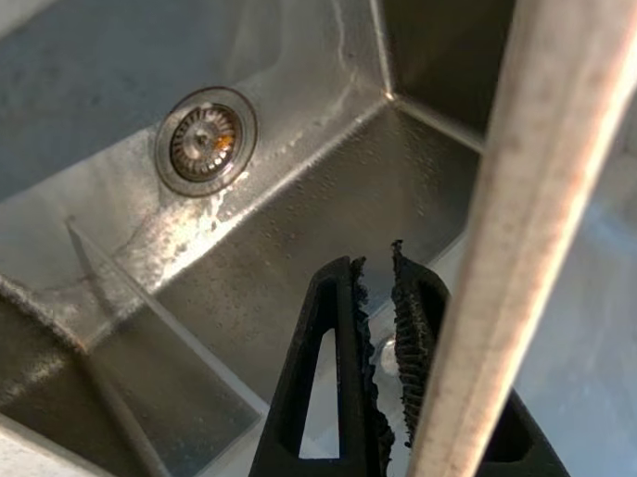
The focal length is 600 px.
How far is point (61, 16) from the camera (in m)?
0.441
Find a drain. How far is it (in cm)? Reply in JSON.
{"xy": [206, 137], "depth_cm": 59.2}
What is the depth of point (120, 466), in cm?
50.6
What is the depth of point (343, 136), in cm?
70.5
